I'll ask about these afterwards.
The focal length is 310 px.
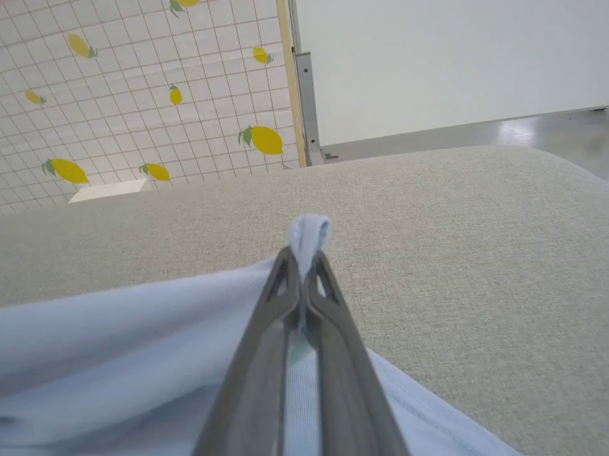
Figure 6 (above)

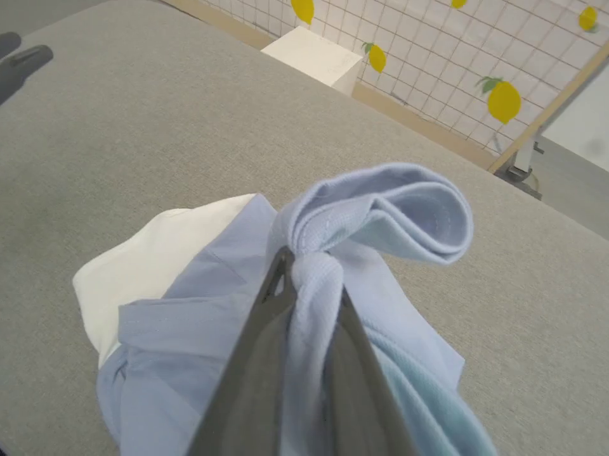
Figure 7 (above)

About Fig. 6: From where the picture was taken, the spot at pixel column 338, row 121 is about 39.8 inches away.
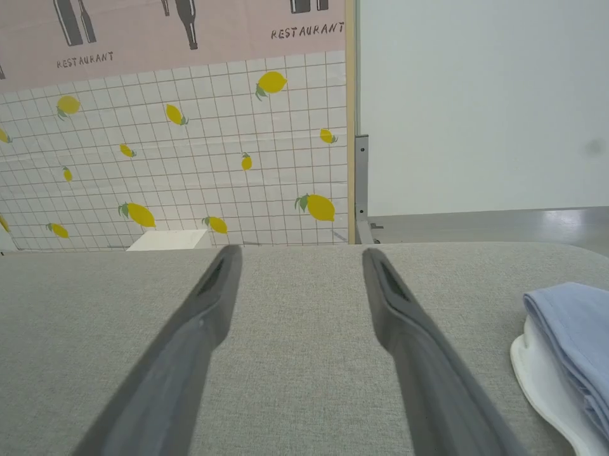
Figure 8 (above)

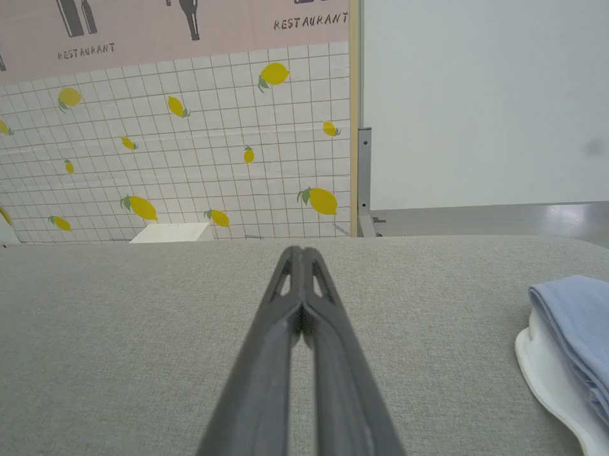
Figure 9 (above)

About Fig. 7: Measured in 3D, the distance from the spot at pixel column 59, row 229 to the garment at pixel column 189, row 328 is 6.5 inches.
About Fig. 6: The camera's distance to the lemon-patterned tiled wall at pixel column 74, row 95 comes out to 29.6 inches.
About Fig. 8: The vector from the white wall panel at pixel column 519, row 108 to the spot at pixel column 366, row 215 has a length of 21.4 inches.
